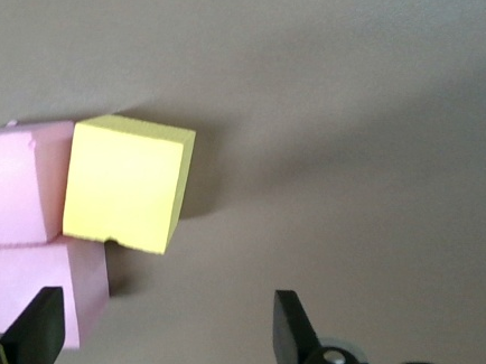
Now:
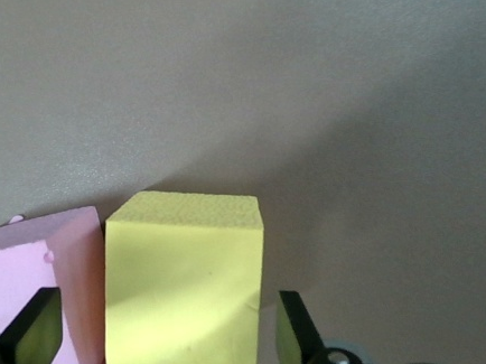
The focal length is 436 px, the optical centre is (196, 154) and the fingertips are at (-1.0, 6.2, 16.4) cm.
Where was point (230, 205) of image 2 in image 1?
[170, 130]
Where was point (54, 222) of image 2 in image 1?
[39, 125]
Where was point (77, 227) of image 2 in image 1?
[56, 131]
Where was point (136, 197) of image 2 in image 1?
[103, 117]
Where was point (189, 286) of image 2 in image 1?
[128, 177]
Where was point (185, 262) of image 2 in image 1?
[127, 161]
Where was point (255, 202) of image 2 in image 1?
[193, 134]
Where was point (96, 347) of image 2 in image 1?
[58, 219]
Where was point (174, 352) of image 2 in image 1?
[110, 223]
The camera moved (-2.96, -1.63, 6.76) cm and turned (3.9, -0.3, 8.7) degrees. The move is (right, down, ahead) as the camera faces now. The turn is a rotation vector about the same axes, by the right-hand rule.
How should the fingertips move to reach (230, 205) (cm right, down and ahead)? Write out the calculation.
Same point in image 1: (170, 130)
Lens distortion: small
With the camera's turn undone = (170, 130) rotated by (-3.9, 0.3, -8.7) degrees = (171, 164)
Disparity in x = 171 - 230 = -59 px
Pixels from centre = 171 - 196 = -25 px
Depth = (focal length · move right - pixels from centre · move ahead) / disparity = (436 · (-2.96) - (-25) · 6.76) / (-59) = (-1290.56 - (-169)) / (-59) = -1121.56 / (-59) = 19.0 cm
Right of the camera = (x - centre x) · depth / focal length = (230 - 196) · 19.0 / 436 = 1.5 cm
Down from the camera = (y - centre y) · depth / focal length = (205 - 154) · 19.0 / 436 = 2.2 cm
From the fingertips = (right, down, depth) - fingertips = (1.5, 2.2, 19.0) - (-1.0, 6.2, 16.4) = (2.5, -4.0, 2.6) cm
Would closing now pinch that exact spot? no
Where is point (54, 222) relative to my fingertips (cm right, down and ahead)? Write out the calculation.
Same point in image 1: (39, 125)
Lens distortion: small
With the camera's turn undone = (39, 125) rotated by (-3.9, 0.3, -8.7) degrees = (41, 178)
Disparity in y = 178 - 222 = -44 px
Pixels from centre = 178 - 154 = 24 px
Depth = (focal length · move down - pixels from centre · move ahead) / disparity = (436 · (-1.63) - 24 · 6.76) / (-44) = (-710.68 - 162.24) / (-44) = -872.92 / (-44) = 19.8 cm
Right of the camera = (x - centre x) · depth / focal length = (54 - 196) · 19.8 / 436 = -6.4 cm
Down from the camera = (y - centre y) · depth / focal length = (222 - 154) · 19.8 / 436 = 3.1 cm
From the fingertips = (right, down, depth) - fingertips = (-6.4, 3.1, 19.8) - (-1.0, 6.2, 16.4) = (-5.4, -3.1, 3.4) cm
Would closing now pinch that exact spot? no
